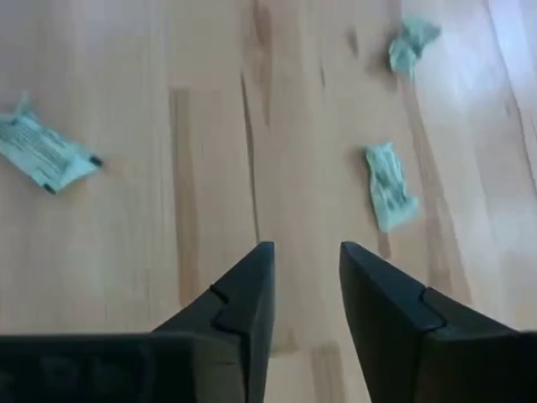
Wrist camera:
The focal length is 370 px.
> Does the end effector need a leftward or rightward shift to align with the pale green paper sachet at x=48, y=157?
left
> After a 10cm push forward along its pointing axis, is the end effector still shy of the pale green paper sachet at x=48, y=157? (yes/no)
No
